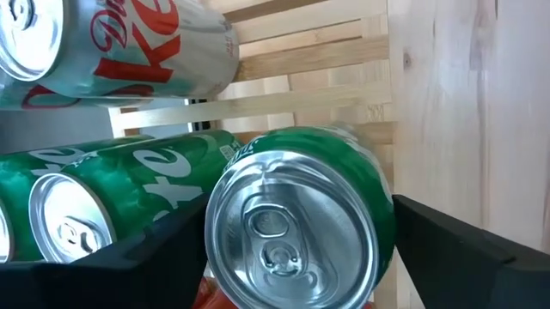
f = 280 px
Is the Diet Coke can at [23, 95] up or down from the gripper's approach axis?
It's up.
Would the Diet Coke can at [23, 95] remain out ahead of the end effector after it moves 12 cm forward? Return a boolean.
False
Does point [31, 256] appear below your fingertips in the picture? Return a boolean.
True.
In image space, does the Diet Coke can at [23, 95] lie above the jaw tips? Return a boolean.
True.
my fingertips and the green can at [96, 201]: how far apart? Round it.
8 cm away.
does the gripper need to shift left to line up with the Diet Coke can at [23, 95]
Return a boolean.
True
